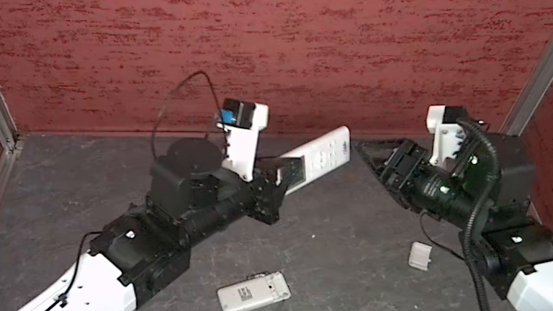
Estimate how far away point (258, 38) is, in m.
1.058
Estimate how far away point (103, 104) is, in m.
1.208
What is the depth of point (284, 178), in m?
0.678
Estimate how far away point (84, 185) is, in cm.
115.1
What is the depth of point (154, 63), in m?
1.112
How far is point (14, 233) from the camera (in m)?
1.058
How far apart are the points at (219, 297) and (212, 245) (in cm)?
12.3
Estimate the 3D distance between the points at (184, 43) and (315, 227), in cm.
46.4
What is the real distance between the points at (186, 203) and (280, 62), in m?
0.653
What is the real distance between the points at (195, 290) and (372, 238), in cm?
37.4
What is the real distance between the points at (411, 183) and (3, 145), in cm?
98.8
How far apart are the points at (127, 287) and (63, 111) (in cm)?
83.1
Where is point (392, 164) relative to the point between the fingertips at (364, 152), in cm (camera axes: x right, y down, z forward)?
1.4, 2.0, -8.6
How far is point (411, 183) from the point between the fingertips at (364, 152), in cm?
10.3
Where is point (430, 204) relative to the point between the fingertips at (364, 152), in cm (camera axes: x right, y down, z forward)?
5.9, 7.1, -9.6
